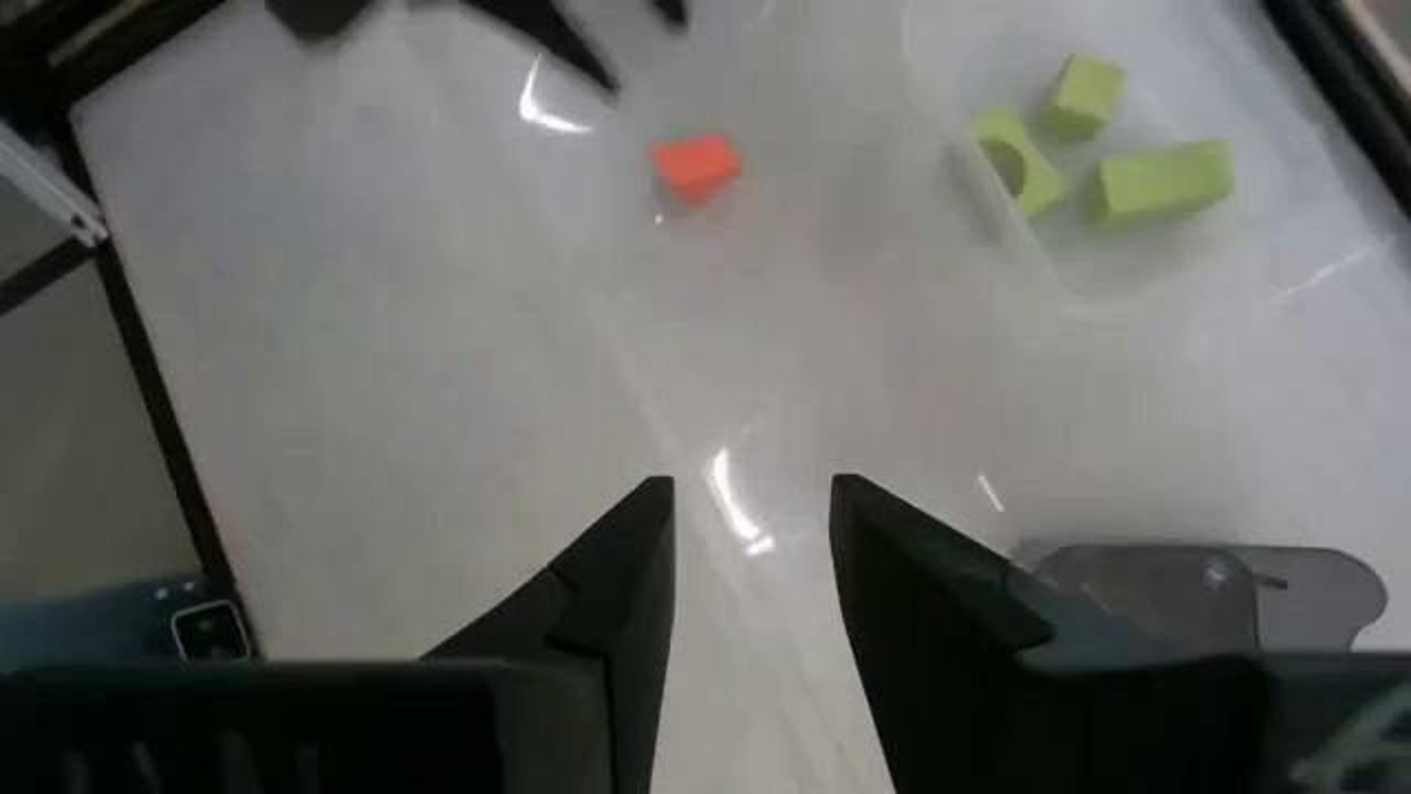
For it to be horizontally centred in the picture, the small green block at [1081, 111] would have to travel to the left.
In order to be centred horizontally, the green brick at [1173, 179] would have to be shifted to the left.
